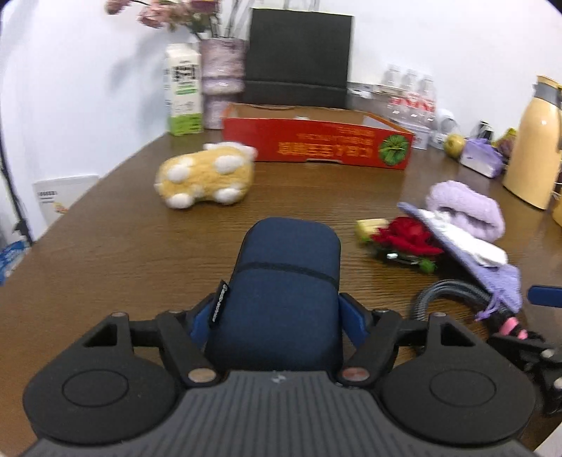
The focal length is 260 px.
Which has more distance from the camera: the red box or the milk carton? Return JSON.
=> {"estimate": "milk carton"}
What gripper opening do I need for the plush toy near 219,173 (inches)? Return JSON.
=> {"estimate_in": 2.1}
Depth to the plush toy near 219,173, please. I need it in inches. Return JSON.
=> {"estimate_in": 10.0}
